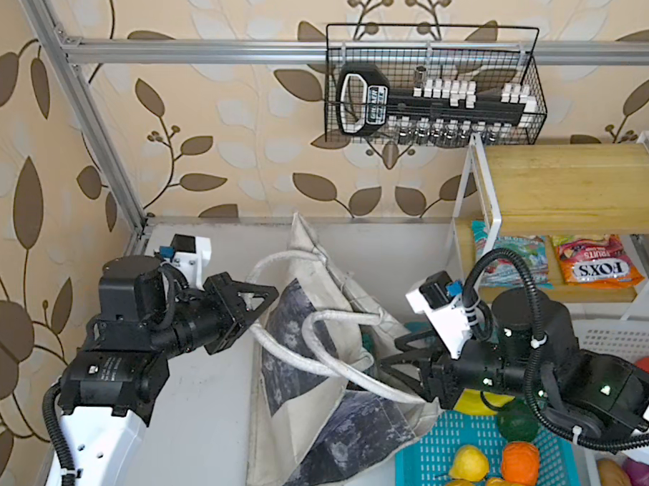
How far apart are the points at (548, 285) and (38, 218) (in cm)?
88.8
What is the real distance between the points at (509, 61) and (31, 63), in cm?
82.1
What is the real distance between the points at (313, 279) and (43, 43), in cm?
63.0
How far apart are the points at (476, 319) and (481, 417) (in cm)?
41.4
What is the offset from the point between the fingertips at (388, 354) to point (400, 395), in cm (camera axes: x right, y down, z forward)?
1.6, 5.4, 0.7
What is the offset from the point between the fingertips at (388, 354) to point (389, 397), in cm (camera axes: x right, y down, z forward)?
0.2, 5.7, 0.7
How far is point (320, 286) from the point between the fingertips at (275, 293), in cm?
11.4
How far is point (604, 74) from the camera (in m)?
0.983
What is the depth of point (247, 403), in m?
0.935
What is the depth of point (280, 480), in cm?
80.5
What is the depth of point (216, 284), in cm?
60.7
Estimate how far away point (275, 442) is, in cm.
82.4
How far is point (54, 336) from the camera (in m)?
0.958
